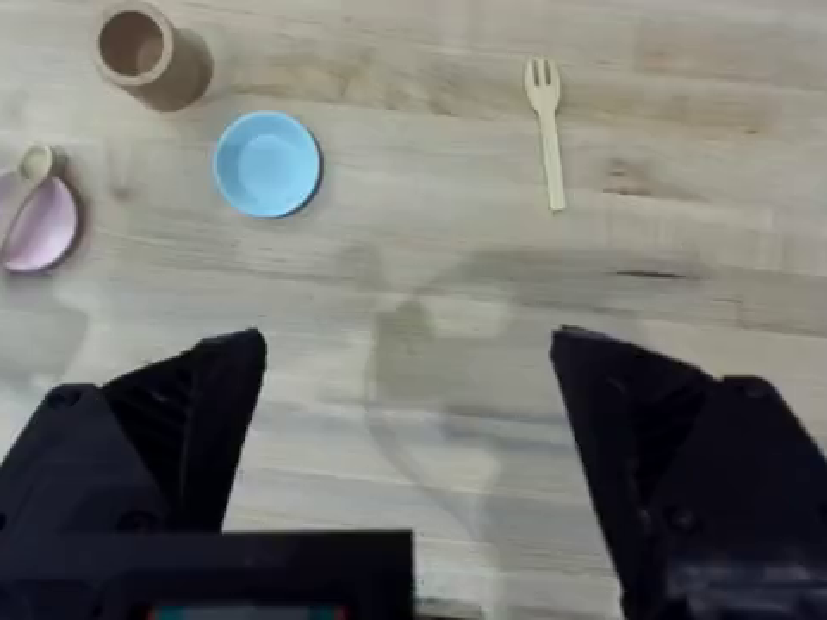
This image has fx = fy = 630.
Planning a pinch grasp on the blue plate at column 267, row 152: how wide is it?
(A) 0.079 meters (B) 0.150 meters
(A) 0.079 meters
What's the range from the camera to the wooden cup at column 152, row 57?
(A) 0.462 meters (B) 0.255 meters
(A) 0.462 meters
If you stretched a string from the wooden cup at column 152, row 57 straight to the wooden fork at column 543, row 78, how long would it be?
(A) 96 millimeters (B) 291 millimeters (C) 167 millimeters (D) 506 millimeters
(B) 291 millimeters
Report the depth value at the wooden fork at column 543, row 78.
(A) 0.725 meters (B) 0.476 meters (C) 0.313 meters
(B) 0.476 meters
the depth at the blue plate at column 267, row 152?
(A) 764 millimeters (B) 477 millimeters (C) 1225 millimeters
(B) 477 millimeters
